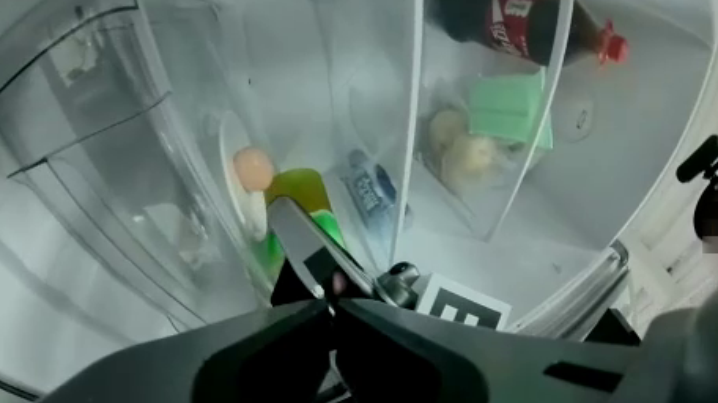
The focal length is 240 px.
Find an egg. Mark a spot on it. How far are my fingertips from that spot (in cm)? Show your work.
Where the fingertips would meet: pixel (350, 292), depth ~ 11.0 cm
Egg: pixel (251, 169), depth ~ 24.3 cm
Forward = object depth - fingertip depth = 24.3 - 11.0 = 13.3 cm
Right of the fingertips ~ -9.6 cm
Down from the fingertips ~ -6.9 cm
Straight-line distance = sqrt(forward**2 + right**2 + down**2) = sqrt(13.3**2 + (-9.6)**2 + (-6.9)**2) = 17.8 cm
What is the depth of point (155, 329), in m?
0.206
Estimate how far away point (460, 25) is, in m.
0.326
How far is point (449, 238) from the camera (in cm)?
39.7
